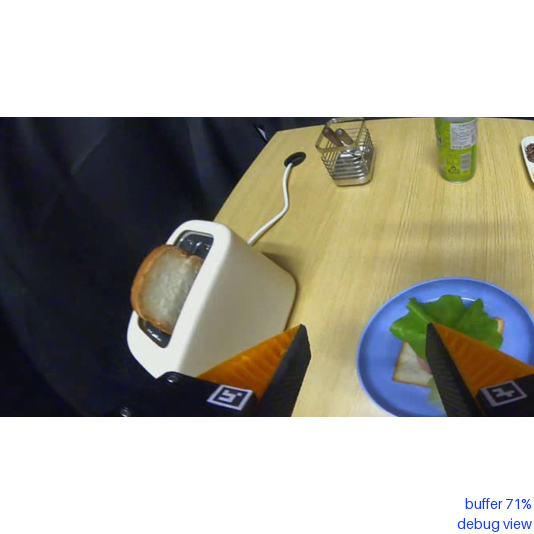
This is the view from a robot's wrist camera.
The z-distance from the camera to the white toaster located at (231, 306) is 0.284 metres.
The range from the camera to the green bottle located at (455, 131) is 0.228 metres.
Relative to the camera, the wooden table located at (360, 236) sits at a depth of 0.380 metres.
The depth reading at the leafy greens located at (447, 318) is 0.231 metres.
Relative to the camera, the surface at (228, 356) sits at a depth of 0.290 metres.
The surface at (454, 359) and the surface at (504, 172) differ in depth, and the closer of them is the surface at (454, 359).
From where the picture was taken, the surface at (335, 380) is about 0.306 metres away.
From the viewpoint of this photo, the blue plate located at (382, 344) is 0.279 metres away.
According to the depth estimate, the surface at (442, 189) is 0.328 metres from the camera.
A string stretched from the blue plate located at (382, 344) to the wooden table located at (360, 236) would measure 0.192 metres.
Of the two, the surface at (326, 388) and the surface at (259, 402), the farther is the surface at (326, 388).
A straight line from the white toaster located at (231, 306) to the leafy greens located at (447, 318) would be 0.230 metres long.
